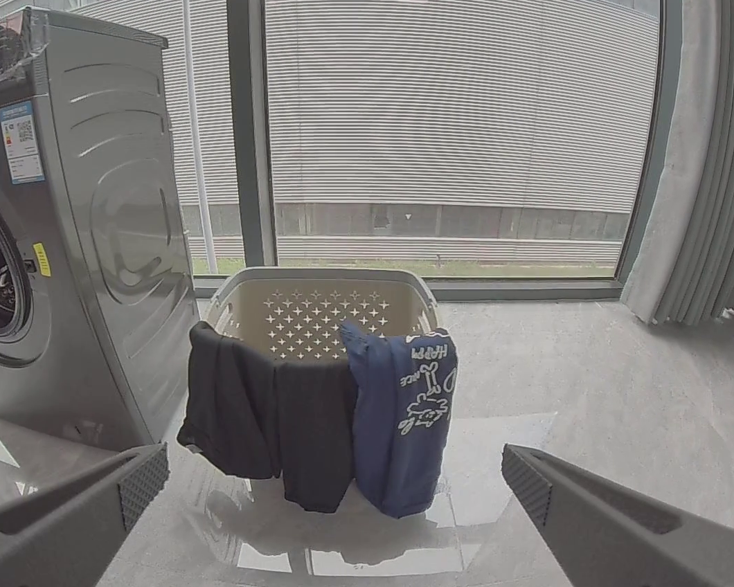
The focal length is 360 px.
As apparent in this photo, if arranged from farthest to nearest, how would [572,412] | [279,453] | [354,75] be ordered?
[354,75] → [572,412] → [279,453]

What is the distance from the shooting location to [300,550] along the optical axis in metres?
0.545

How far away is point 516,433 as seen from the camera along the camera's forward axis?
2.615ft

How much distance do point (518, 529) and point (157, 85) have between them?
1.126m

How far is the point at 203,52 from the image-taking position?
90.1cm

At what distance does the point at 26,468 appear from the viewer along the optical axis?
21.89 inches

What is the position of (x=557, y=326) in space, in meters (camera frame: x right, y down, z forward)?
(0.660, 0.119, 1.193)

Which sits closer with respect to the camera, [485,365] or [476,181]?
[485,365]

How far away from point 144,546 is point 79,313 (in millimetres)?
432

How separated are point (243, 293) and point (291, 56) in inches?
30.78

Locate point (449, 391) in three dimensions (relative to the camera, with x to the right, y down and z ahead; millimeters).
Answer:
(120, 142, 517)

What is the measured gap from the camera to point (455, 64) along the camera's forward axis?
3.302 feet

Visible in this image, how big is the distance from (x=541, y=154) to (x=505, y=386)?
2.641 ft

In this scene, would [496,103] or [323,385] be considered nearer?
[323,385]

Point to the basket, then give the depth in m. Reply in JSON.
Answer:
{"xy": [325, 312], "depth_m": 0.757}

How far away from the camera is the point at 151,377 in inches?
26.17

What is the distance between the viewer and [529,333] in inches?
45.45

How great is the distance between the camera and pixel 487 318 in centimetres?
123.0
